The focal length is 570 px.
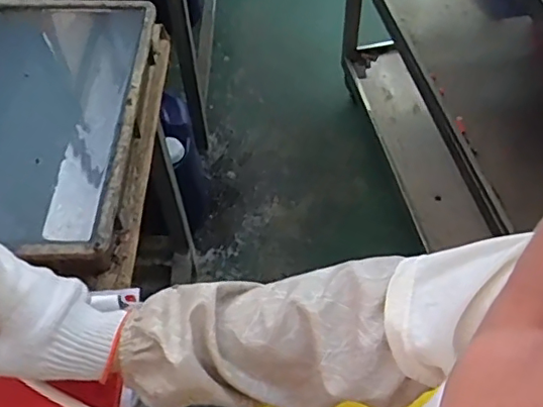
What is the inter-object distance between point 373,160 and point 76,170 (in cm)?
115.6

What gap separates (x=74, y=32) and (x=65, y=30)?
15 mm

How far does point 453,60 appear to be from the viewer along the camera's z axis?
4.042 ft

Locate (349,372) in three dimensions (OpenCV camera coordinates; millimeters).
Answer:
(57, 120, 415)

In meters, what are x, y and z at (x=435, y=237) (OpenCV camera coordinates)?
(0.418, 0.086, 1.432)

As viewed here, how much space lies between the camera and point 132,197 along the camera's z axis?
0.767 m

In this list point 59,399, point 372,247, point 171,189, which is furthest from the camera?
point 372,247

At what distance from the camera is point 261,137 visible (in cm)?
178.5

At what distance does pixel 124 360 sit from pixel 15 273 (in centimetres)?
10.6

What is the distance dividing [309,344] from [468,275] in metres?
0.133

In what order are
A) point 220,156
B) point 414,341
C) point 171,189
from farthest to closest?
point 220,156 > point 171,189 > point 414,341

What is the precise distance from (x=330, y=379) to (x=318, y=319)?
0.139 feet

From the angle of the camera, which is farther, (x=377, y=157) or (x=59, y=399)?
(x=377, y=157)

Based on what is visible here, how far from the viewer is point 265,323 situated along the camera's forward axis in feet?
1.459

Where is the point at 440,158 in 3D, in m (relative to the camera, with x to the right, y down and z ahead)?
(0.465, -0.125, 1.527)

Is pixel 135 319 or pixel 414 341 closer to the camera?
pixel 414 341

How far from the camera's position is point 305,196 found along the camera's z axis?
1700 mm

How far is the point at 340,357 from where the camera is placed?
42.4cm

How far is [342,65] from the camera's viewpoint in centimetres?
181.7

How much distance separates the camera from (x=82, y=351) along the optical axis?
45.6 cm

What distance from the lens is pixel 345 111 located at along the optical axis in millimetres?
1799

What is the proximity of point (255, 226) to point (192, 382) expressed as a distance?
3.946 feet

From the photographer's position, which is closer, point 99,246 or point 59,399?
point 59,399
